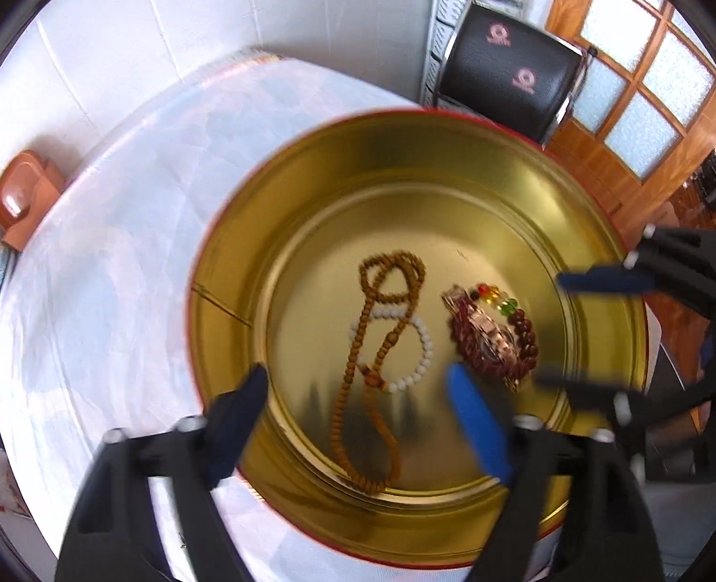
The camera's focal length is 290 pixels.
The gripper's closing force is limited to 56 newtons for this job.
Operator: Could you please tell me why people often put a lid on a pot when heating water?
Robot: A lid keeps heat and steam in, so the water boils sooner.
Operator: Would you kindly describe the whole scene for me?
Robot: A round, shiny gold container sits on a table with a pale blue and white cover, holding a long brown string of beads, a white bead bracelet and a cluster of darker jewellery. Dark gripper fingers, some with blue parts, reach in from the bottom and right. Behind the table are a white tiled wall, a black chair and a wooden door with glass panes.
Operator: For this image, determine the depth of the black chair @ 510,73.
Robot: Approximately 493 millimetres.
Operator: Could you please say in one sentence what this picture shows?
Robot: It shows a round gold-coloured container holding beaded jewellery and a rose-gold watch-like piece, with dark gripper fingers around the edge of the view.
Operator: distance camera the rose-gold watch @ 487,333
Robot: Maybe 182 millimetres.
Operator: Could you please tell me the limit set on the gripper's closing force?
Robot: 56 newtons
